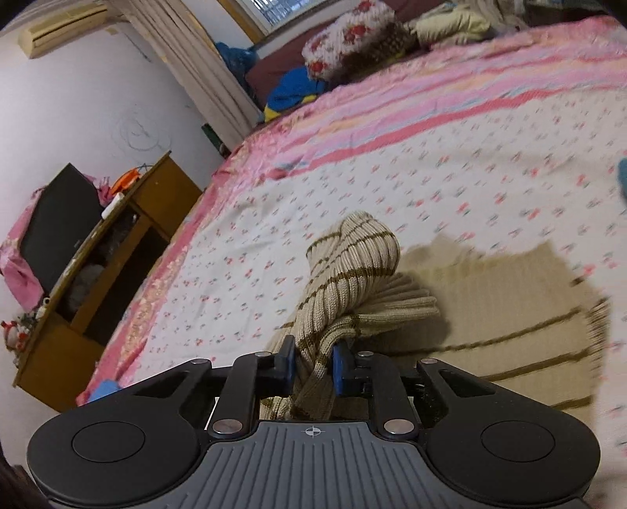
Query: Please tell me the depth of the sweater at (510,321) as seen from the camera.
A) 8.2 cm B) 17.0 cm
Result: B) 17.0 cm
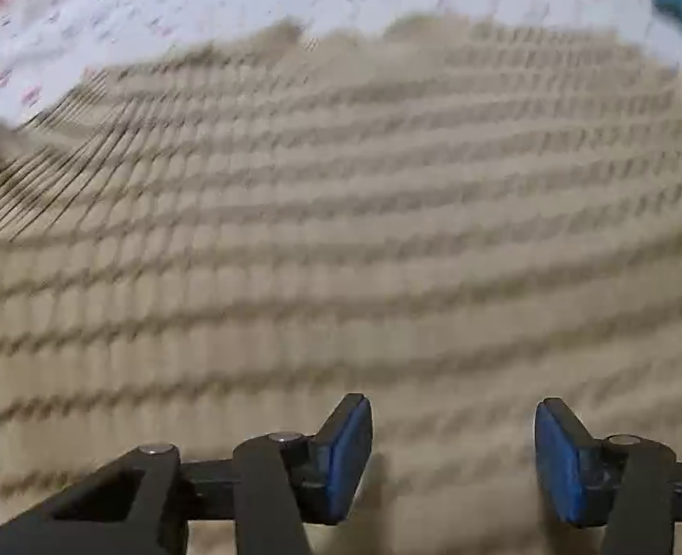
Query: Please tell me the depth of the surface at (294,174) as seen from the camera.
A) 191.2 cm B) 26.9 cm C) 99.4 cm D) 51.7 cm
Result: B) 26.9 cm
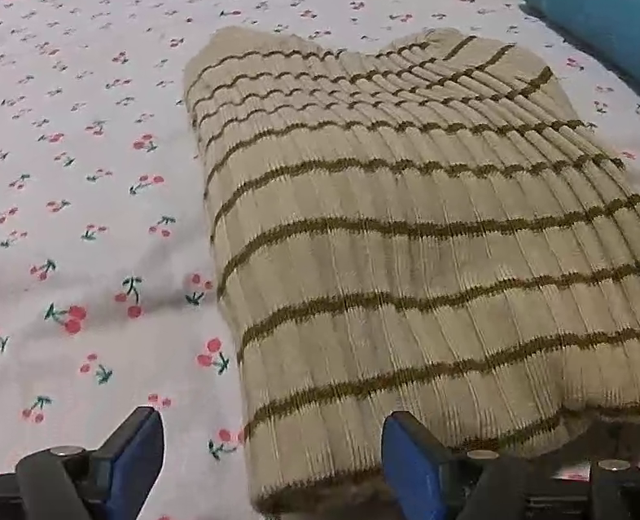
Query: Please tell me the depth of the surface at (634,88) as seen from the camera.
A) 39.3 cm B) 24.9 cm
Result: A) 39.3 cm
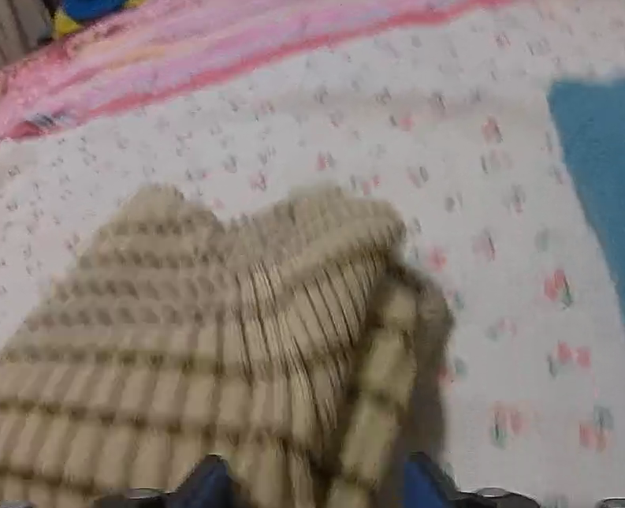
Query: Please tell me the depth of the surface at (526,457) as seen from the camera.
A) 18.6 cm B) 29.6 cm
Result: A) 18.6 cm
